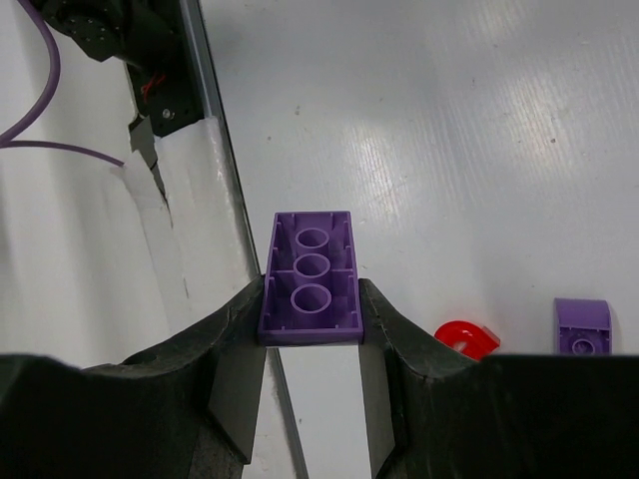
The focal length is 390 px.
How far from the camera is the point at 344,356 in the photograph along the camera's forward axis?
362mm

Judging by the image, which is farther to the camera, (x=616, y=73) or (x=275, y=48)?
(x=275, y=48)

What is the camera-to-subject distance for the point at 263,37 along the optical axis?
0.398 m

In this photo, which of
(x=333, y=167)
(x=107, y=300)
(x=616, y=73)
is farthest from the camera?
(x=107, y=300)

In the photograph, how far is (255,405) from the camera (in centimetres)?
11.5

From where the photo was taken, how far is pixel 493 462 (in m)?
0.032

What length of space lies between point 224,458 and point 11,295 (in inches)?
27.51

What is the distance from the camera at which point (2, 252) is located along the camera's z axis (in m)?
0.609

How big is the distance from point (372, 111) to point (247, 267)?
0.649 ft

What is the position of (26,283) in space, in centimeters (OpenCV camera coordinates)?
(-45.3, 7.0, 58.4)

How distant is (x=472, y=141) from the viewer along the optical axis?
1.029ft

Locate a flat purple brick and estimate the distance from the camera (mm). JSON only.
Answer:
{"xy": [311, 274], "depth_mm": 140}

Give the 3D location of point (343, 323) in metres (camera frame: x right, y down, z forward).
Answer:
(0.005, 0.027, 0.123)

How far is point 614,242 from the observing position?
0.899 ft

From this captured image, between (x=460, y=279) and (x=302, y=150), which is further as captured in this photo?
(x=302, y=150)

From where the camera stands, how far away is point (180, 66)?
42.7 cm

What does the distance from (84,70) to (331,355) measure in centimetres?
50.2

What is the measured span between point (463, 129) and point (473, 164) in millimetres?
30
